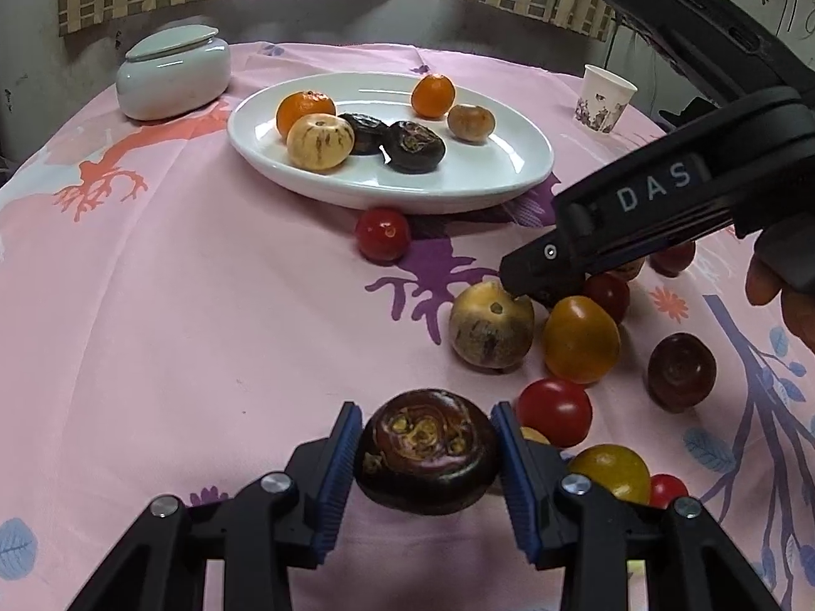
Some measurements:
**Question:** Sweeping your eyes across from the right edge, would the white jar be seen after or before the midpoint?
**Answer:** after

**Question:** If the image were rotated 90 degrees clockwise, would the white jar be below or above the dark fruit at <425, 456>?
**Answer:** above

**Question:** Reading the photo row by row from the top, which of the white jar or the tan fruit at <492, 329> would you reach first?
**Answer:** the white jar

**Question:** Suppose a cable pulls the dark fruit at <425, 456> and the white jar toward the lens at the same speed. Does the white jar arrive first?
**Answer:** no

